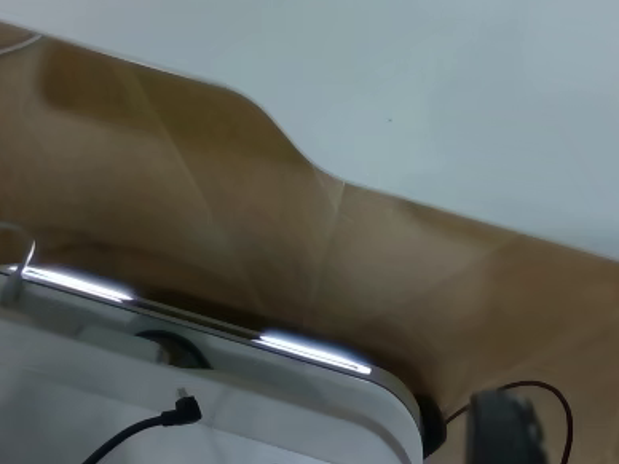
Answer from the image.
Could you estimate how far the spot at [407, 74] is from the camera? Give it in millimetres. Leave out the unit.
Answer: 409
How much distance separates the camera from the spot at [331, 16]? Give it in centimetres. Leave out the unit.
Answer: 41.1
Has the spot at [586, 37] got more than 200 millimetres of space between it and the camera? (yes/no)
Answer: Yes
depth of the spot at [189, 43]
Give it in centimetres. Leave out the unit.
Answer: 42.4
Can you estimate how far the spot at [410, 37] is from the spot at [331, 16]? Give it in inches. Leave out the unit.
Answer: 1.4
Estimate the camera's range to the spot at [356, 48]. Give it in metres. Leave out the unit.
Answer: 0.411
